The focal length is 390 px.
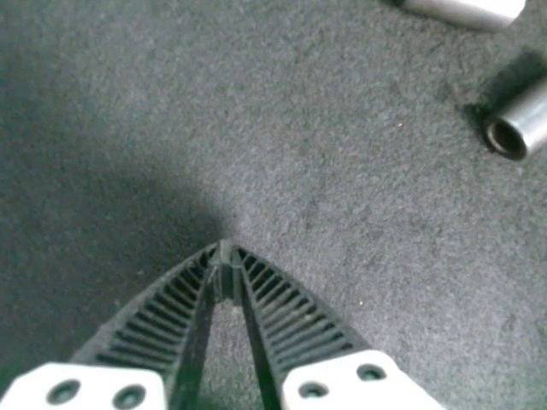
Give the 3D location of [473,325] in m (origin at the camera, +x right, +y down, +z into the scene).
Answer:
(0.082, 0.049, 0.154)

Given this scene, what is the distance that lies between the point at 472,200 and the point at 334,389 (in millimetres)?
113

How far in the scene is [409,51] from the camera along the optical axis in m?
0.153

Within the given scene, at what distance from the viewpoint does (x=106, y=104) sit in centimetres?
15.2

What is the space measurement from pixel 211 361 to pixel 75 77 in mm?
125

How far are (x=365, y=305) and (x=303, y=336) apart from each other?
76 millimetres

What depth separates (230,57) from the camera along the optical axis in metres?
0.152

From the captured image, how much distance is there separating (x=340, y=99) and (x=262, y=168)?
41 millimetres

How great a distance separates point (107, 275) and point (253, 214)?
6.2cm

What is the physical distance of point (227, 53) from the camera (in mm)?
152

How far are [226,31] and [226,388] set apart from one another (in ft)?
0.470

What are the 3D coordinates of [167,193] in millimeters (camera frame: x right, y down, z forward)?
(-38, -2, 153)

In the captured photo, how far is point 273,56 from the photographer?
0.501 ft

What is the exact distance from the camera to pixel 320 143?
0.153 meters

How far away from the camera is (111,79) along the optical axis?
0.152 metres

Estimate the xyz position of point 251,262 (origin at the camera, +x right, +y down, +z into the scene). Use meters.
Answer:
(-0.004, 0.019, 0.119)

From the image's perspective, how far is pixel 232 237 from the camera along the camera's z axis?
0.503ft

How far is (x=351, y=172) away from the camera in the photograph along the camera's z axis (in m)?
0.153
